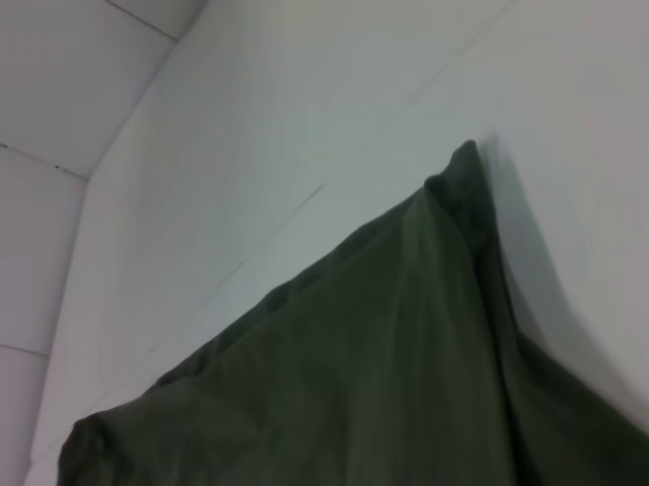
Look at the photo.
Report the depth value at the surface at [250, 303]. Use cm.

50.7 cm.

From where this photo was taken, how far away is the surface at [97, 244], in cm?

103.4 cm.

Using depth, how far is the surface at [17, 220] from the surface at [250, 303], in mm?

842 mm.

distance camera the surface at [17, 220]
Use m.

1.162 m.

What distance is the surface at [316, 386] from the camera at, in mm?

388 mm.

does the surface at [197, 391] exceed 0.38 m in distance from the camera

Yep.

